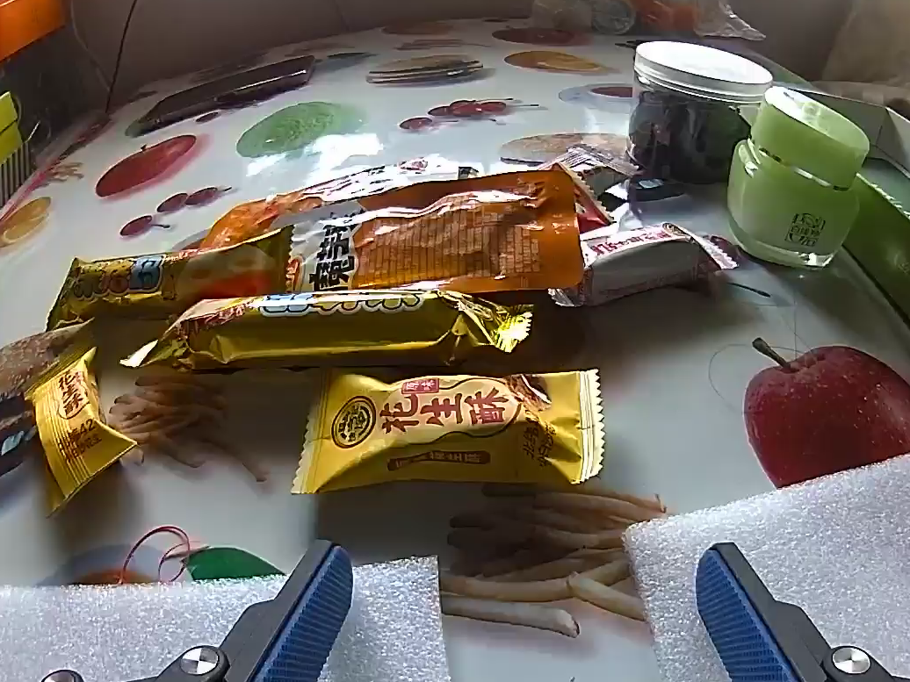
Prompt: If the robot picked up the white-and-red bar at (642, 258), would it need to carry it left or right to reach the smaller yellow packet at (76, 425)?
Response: left

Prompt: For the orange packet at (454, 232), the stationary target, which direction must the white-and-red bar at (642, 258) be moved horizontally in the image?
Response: left

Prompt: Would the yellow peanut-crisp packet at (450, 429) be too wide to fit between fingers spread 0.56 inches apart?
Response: Yes.

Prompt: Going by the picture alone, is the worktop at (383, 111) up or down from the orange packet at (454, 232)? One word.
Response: up

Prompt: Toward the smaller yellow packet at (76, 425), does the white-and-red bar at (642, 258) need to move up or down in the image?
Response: down

